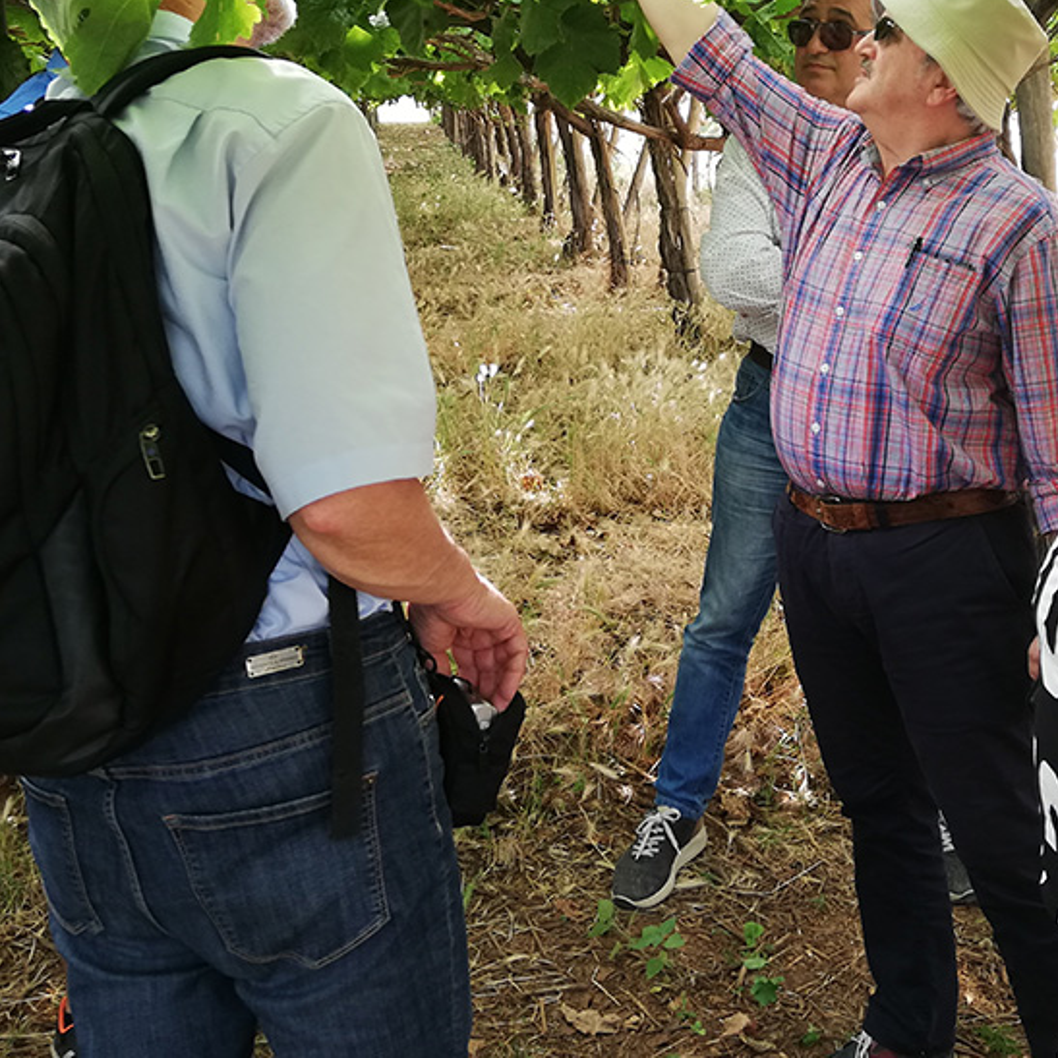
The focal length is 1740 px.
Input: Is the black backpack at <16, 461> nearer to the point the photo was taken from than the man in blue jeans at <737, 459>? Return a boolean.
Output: true
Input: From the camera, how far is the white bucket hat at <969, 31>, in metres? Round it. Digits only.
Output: 2.1
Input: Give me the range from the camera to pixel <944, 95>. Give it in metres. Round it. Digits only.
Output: 2.1
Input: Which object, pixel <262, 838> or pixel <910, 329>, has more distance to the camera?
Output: pixel <910, 329>
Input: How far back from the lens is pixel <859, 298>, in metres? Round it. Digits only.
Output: 2.1
